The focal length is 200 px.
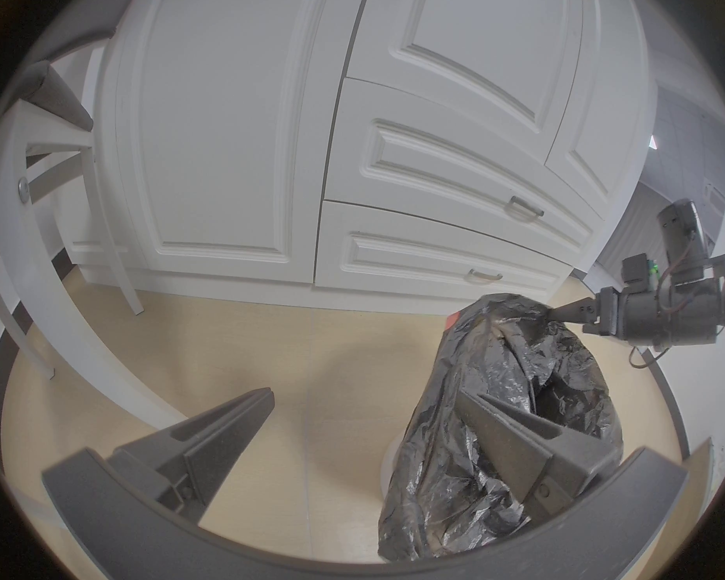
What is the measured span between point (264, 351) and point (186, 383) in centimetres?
16.5

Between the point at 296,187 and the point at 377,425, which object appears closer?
the point at 296,187

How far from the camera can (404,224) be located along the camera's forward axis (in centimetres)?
35.3

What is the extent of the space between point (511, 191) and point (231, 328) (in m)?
0.638

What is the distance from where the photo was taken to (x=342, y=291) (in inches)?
17.76

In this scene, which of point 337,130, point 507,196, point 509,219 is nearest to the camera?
point 337,130

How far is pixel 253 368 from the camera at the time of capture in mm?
338

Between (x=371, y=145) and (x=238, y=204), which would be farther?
(x=238, y=204)

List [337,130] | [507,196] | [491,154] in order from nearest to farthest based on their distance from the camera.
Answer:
[337,130], [491,154], [507,196]

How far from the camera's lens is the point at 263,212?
0.307 m

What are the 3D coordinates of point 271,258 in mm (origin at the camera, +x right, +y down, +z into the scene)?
(-175, -62, 369)

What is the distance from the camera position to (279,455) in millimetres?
241

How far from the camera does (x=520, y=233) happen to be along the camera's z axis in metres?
0.380

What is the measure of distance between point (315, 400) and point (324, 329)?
0.524ft

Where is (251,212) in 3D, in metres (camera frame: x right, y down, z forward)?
(-0.186, -0.131, 0.304)

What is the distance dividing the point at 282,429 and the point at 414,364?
0.293 metres

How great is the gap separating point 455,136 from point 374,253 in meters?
0.247

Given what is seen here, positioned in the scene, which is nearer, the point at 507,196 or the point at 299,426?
the point at 299,426

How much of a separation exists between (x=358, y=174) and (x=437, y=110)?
0.155 m

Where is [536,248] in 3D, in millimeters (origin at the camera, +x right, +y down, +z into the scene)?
(443, -107, 412)

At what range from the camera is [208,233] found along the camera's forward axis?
1.025 ft

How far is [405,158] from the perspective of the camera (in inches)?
10.77

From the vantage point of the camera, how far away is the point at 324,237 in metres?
0.353
